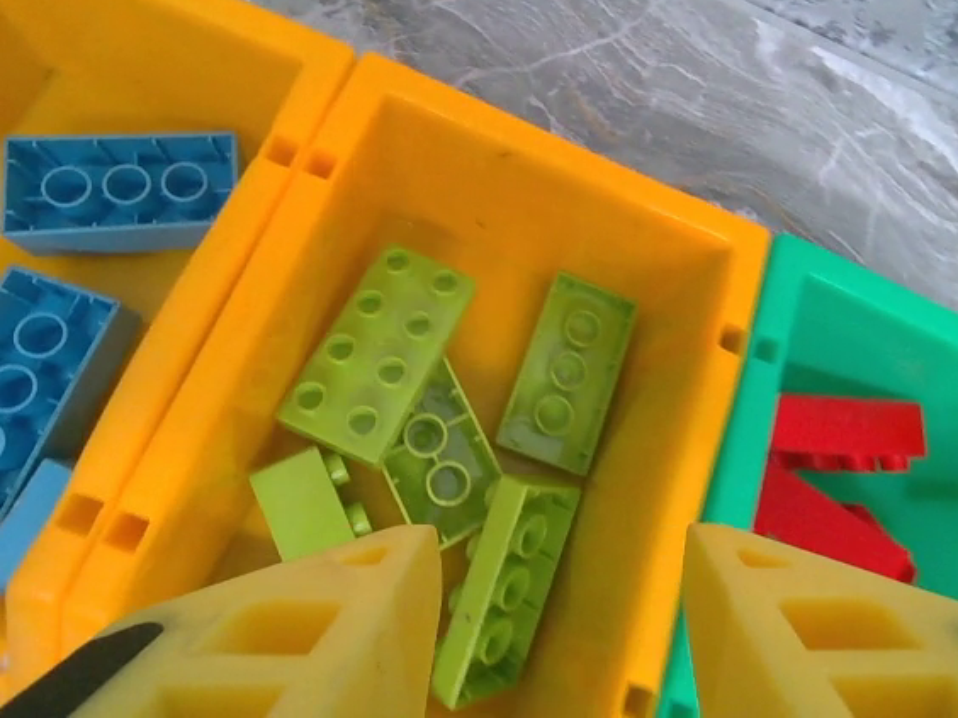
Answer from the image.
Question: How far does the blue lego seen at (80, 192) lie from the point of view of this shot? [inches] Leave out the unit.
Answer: 7.9

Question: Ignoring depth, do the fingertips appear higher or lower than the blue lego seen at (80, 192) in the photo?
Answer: lower

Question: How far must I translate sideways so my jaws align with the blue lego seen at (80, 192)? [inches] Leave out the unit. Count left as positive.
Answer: 5.8

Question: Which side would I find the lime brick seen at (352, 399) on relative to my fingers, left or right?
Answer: left

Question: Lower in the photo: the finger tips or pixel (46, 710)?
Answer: pixel (46, 710)

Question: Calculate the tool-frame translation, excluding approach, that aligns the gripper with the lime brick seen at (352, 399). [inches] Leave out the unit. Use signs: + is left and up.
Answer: [2.3, -1.2]

